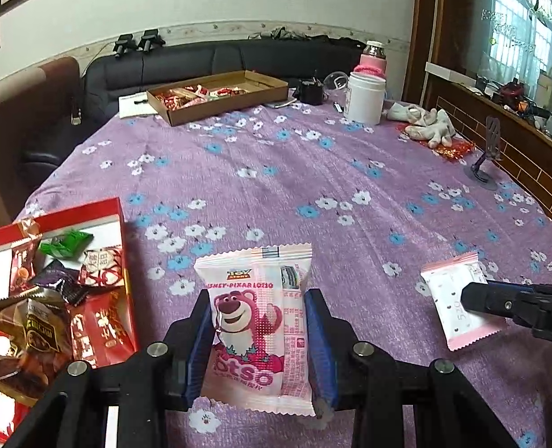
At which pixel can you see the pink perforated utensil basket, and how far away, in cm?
not found
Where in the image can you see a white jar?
(365, 96)
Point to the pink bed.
not in the image
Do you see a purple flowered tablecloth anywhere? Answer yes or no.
yes
